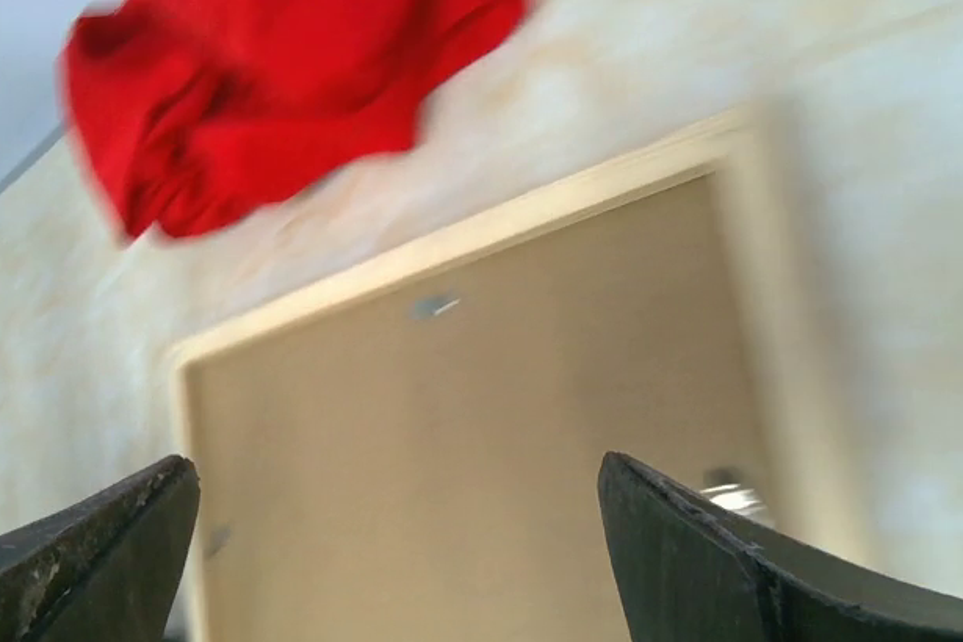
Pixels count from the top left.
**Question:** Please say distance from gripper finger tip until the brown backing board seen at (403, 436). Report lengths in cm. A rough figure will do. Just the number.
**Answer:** 17

